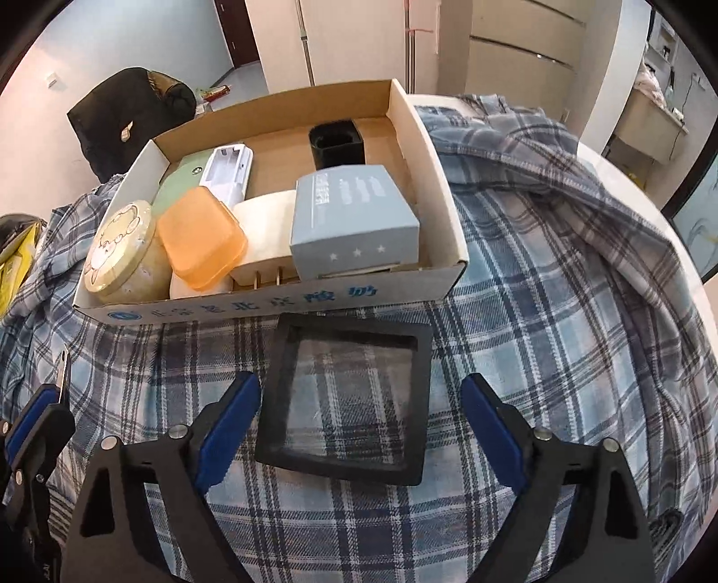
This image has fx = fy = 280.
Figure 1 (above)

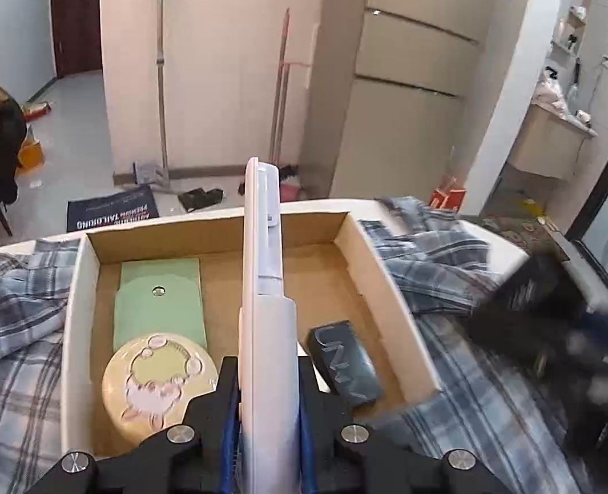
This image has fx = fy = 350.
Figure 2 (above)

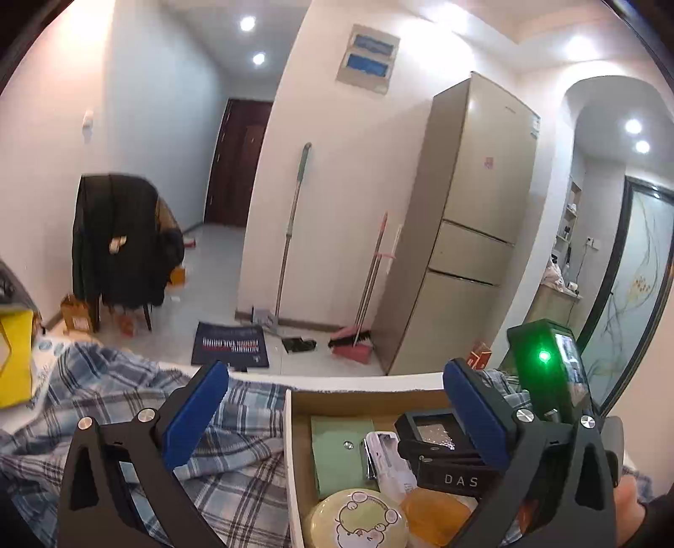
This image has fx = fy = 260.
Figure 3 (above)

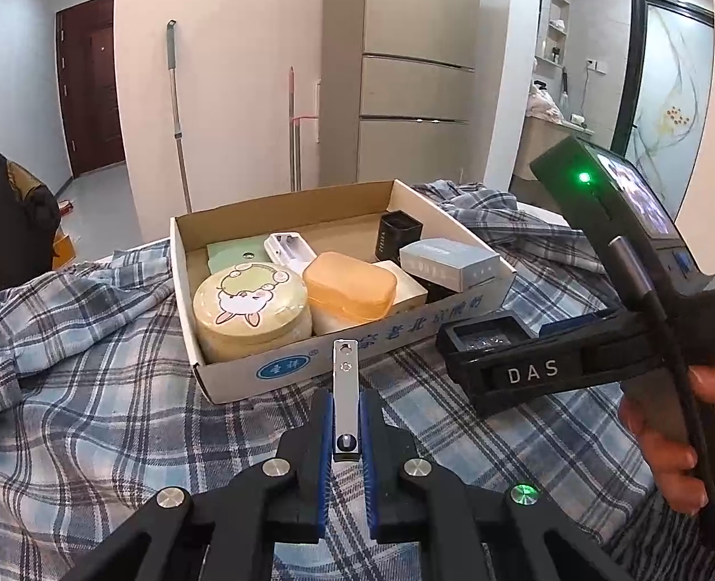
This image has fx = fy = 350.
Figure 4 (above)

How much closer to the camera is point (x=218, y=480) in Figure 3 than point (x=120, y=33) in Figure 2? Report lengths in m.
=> 0.965 m
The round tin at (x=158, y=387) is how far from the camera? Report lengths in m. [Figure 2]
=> approximately 0.170 m
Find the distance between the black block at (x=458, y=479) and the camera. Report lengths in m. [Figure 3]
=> approximately 0.105 m
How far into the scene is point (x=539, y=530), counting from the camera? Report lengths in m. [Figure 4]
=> approximately 0.051 m
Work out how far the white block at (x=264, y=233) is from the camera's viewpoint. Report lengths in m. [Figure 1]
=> approximately 0.138 m
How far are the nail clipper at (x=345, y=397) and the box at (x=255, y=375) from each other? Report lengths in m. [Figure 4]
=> approximately 0.080 m
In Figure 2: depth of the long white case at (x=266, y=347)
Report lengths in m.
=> approximately 0.093 m
